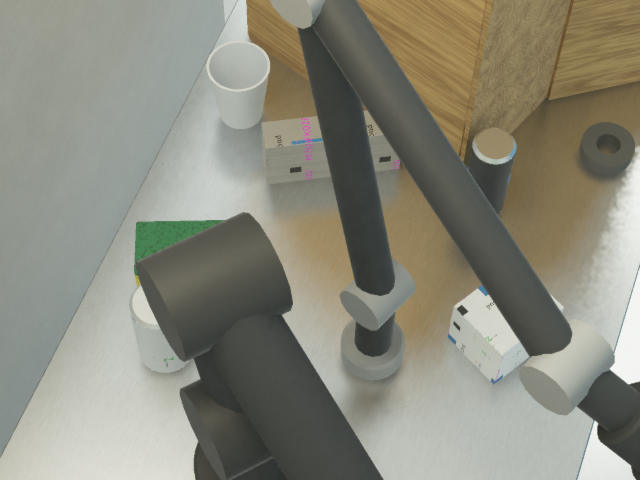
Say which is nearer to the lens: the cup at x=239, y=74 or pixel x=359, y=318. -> pixel x=359, y=318
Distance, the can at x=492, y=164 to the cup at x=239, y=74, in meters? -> ~0.38m
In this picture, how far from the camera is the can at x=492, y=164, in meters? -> ~1.70m
